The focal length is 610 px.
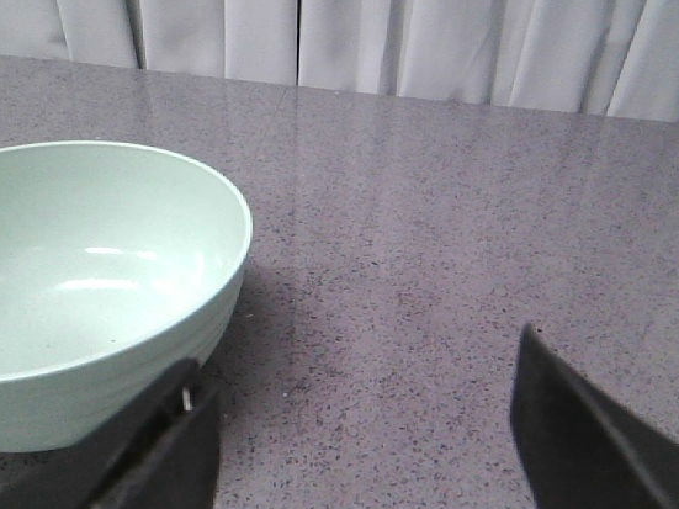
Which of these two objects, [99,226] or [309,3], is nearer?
[99,226]

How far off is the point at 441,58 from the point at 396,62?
0.058 metres

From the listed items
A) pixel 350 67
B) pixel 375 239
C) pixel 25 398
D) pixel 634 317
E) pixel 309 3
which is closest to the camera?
pixel 25 398

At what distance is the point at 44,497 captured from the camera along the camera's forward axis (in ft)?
0.238

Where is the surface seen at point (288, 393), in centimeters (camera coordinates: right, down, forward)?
(-2.9, 8.1, 35.8)

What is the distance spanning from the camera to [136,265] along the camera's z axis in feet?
1.320

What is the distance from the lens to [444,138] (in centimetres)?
66.6

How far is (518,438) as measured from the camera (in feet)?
0.371

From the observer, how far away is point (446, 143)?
0.658 metres

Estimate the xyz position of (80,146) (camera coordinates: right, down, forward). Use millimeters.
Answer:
(-161, -67, 380)

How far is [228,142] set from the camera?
622mm

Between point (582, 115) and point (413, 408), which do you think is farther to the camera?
point (582, 115)

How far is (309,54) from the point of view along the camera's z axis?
0.746 meters

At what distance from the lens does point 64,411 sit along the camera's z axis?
0.830 ft

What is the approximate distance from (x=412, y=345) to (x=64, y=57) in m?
0.623

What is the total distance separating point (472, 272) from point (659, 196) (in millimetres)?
253

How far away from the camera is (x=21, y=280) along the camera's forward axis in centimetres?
38.3

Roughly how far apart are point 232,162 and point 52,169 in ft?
0.736

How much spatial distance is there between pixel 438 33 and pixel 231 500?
58.5cm

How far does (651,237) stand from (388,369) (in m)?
0.294

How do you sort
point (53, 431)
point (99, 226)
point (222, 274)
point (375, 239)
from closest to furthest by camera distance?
point (53, 431) < point (222, 274) < point (99, 226) < point (375, 239)

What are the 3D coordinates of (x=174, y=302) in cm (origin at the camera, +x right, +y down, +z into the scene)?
(-10.3, 3.0, 38.3)

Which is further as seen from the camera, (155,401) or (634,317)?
(634,317)
